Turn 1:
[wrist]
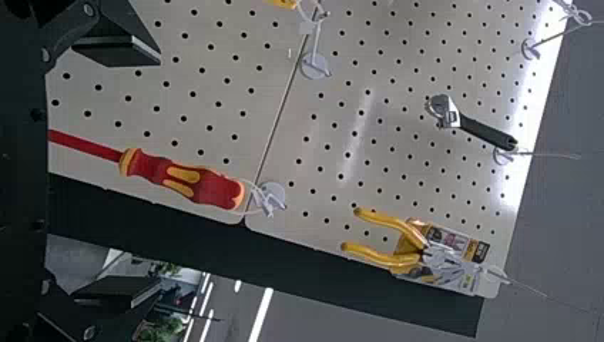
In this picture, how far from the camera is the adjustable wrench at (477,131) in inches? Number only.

15.6

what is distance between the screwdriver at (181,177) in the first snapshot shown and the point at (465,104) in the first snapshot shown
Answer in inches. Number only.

15.8

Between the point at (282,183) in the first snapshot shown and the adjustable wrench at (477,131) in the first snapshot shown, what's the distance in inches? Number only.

10.2

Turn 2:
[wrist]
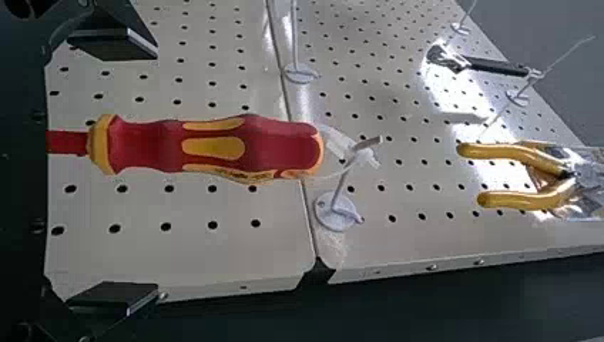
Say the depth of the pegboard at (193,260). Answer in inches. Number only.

7.6

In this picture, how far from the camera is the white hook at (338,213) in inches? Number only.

9.4

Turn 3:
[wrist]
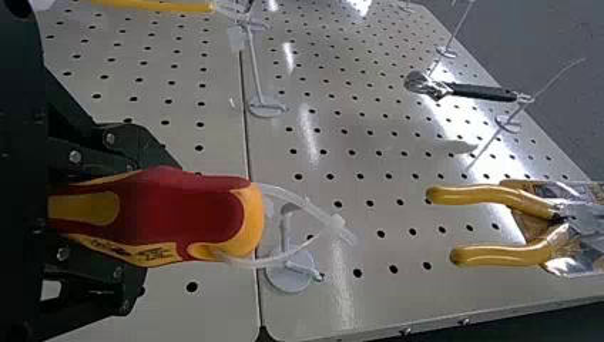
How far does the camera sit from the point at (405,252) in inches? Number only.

9.4

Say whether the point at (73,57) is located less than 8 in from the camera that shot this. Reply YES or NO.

NO

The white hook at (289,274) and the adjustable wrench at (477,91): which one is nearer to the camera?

white hook

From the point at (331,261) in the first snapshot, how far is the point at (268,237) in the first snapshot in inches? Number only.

3.6

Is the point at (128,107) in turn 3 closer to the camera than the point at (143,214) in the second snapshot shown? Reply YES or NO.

NO

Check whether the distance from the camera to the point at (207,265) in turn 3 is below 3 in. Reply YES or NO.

NO

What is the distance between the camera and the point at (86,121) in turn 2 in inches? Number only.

9.0

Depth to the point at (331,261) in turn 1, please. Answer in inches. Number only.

16.3

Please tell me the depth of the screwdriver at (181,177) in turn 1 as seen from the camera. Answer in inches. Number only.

9.9

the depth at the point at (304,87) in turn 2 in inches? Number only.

12.7

